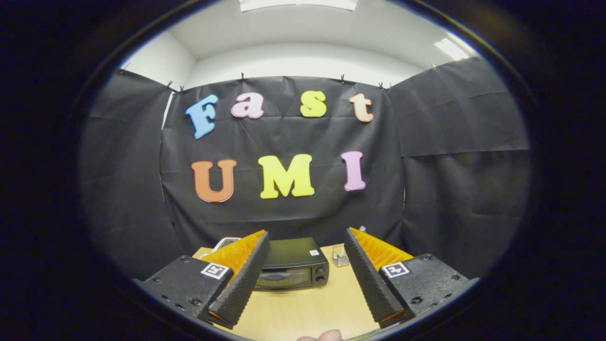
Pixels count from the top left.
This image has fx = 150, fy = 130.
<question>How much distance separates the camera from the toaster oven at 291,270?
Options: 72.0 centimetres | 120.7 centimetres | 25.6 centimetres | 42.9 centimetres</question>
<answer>42.9 centimetres</answer>
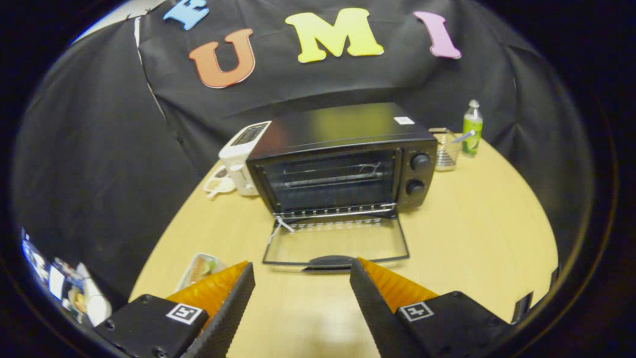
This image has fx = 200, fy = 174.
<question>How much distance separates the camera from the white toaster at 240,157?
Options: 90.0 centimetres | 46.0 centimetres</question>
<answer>46.0 centimetres</answer>
